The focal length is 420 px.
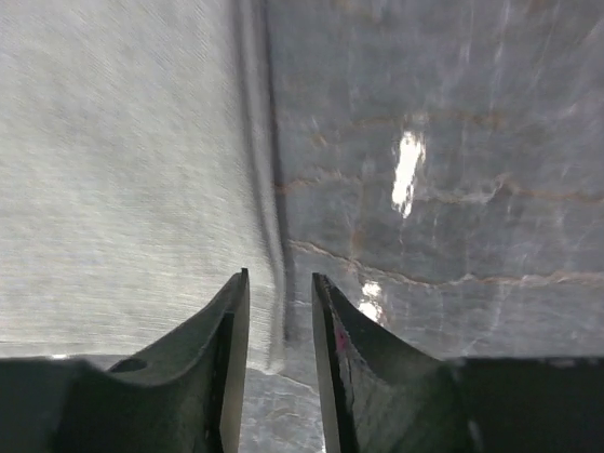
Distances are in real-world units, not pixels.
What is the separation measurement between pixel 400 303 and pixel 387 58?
105 millimetres

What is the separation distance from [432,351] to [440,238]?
56 mm

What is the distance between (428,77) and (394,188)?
0.045 meters

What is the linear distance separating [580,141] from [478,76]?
0.047m

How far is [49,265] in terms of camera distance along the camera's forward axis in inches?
8.35

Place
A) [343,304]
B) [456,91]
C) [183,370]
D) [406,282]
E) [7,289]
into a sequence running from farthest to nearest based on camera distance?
[7,289]
[406,282]
[456,91]
[343,304]
[183,370]

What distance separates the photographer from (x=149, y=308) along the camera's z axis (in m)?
0.212

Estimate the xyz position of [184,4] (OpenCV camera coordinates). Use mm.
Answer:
(-47, -89, 167)

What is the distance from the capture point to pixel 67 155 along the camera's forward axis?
0.192m

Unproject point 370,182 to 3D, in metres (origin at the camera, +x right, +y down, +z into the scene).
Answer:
(0.028, -0.019, 0.179)

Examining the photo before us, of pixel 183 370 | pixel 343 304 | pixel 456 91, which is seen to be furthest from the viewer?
pixel 456 91

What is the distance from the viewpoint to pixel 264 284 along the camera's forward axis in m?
0.200

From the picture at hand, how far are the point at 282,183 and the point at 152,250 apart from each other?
0.239 feet

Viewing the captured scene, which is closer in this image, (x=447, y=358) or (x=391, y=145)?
(x=391, y=145)

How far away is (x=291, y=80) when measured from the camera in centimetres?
17.1

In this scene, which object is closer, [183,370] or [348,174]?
[183,370]

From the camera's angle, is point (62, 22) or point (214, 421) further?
point (62, 22)

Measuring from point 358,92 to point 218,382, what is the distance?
129mm

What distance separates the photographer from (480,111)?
0.166m

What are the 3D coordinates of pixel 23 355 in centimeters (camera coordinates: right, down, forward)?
(-15.9, 7.3, 23.3)

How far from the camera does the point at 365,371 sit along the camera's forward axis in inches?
2.70

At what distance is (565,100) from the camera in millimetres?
161

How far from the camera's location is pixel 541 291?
0.604ft
